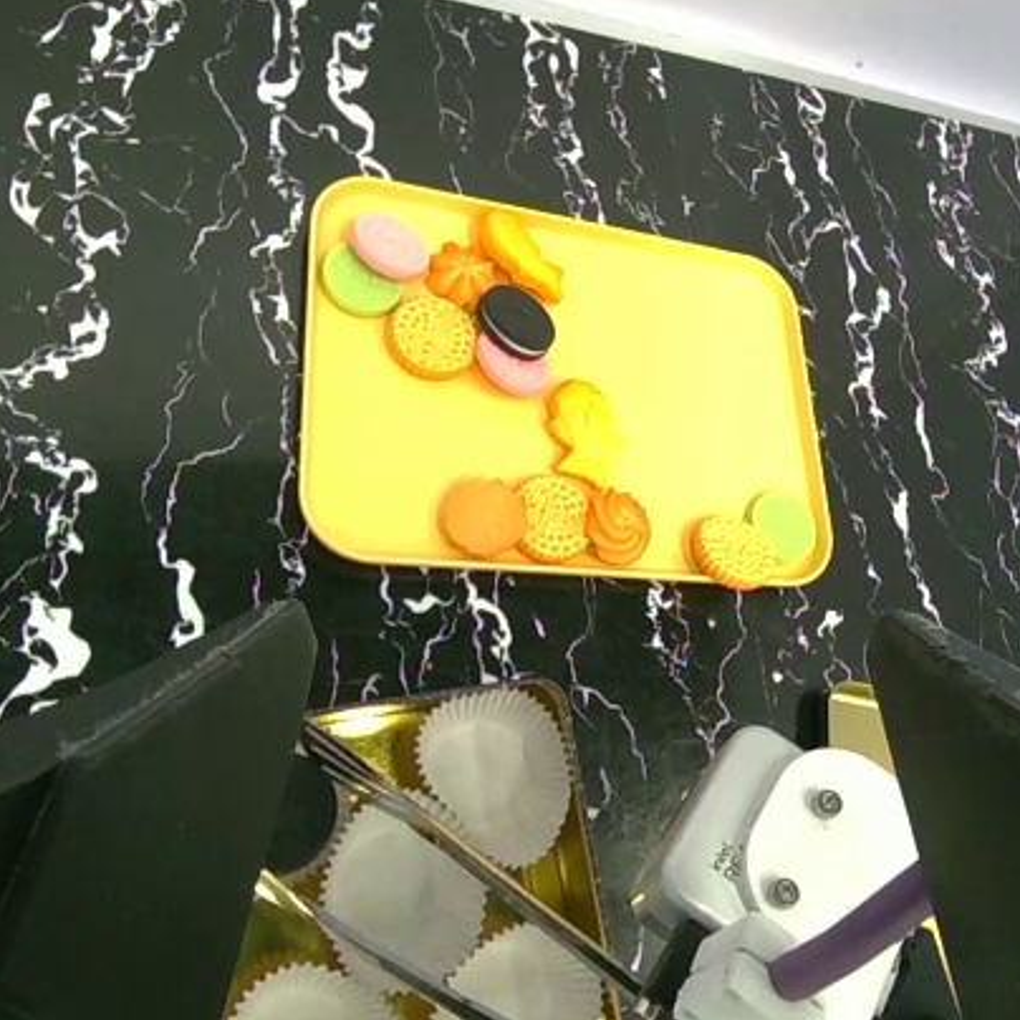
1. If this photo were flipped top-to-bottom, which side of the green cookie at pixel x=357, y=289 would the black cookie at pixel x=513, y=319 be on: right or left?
right
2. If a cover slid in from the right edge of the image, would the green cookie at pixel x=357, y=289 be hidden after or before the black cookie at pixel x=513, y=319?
after
